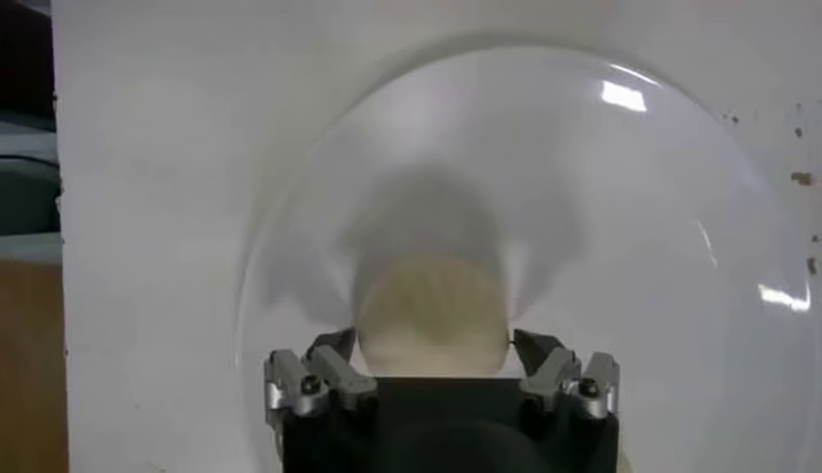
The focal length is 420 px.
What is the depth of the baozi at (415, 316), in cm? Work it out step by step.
Real size ~ 8.7 cm
Opposite edges: (355, 316), (506, 316)
Apparent size = 506 - 355 = 151 px
Distance = focal length * real size / apparent size = 420 * 8.7 / 151 = 24.2 cm
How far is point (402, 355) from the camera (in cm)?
24.6
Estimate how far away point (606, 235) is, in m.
0.25
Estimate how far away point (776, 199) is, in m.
0.23
